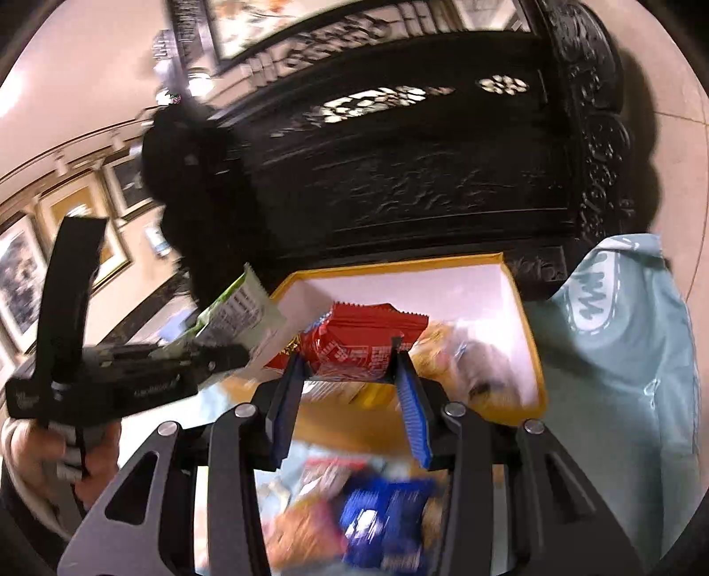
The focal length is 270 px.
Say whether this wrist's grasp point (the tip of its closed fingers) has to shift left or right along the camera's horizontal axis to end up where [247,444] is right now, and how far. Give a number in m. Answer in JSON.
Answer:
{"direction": "left", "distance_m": 0.031}

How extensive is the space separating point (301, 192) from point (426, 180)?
0.659 feet

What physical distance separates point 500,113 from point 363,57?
0.203 meters

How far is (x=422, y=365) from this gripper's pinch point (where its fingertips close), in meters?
0.170

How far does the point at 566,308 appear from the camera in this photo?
0.289 metres

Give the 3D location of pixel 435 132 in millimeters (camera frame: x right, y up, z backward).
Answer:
(114, 216, -317)

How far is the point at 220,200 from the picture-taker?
462 mm

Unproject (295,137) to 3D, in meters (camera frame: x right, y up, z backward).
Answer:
(-0.088, 0.237, -0.370)

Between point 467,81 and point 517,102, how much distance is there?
74 millimetres

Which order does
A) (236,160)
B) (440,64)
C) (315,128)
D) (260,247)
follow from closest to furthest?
(440,64)
(315,128)
(236,160)
(260,247)

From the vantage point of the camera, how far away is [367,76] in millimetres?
293

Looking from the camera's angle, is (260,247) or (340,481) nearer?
(340,481)

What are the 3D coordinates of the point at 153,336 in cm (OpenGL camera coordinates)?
(-206.9, -48.5, -226.7)

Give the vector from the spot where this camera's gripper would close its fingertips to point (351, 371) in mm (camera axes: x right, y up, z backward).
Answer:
(-1, 0, 12)

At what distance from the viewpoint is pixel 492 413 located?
0.158m

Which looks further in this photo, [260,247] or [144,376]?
[260,247]

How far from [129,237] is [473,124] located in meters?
3.502

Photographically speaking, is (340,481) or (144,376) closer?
(144,376)

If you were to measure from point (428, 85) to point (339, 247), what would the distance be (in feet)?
0.975

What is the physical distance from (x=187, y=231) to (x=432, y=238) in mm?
413

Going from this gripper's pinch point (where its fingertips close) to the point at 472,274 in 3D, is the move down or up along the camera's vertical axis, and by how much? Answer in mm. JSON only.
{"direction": "up", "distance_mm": 57}

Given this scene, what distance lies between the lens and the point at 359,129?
342mm

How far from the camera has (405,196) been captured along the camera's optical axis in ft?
1.253

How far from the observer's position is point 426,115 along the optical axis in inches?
12.05

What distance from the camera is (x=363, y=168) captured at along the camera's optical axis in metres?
0.374

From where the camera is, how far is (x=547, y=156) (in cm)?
27.9

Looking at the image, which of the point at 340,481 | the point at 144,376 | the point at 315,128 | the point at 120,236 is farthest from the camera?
the point at 120,236
